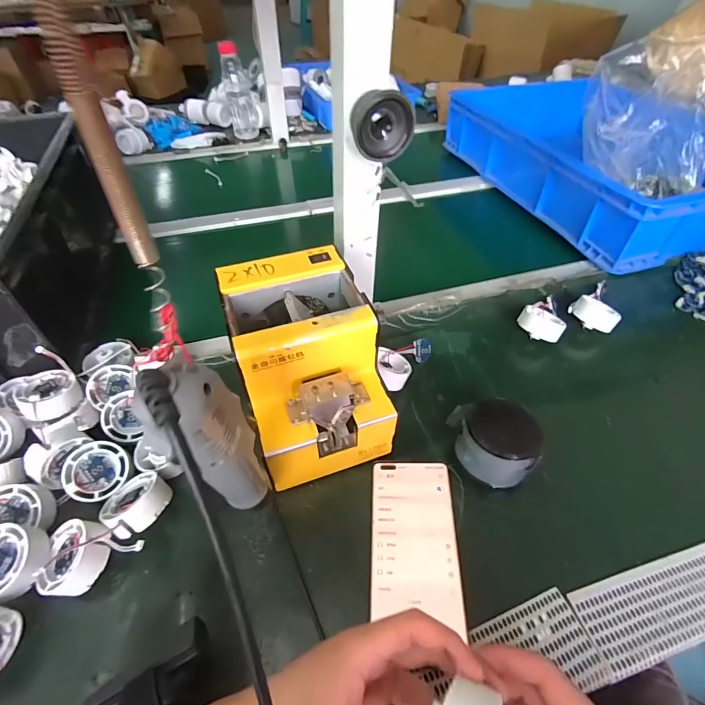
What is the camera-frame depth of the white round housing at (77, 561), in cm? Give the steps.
Edges: (73, 519), (73, 597)
Actual size parallel to the image plane ≈ 6.4 cm
Size in the image = 597 - 519 = 78 px
Focal length ≈ 390 px
Distance from the camera = focal length · actual size / size in the image = 390 · 6.4 / 78 = 32.0 cm
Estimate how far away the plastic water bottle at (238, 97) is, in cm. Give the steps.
Edges: (227, 40), (250, 141)
Actual size parallel to the image plane ≈ 25.6 cm
Size in the image = √((250 - 227)² + (141 - 40)²) = 104 px
Distance from the camera = focal length · actual size / size in the image = 390 · 25.6 / 104 = 96.0 cm
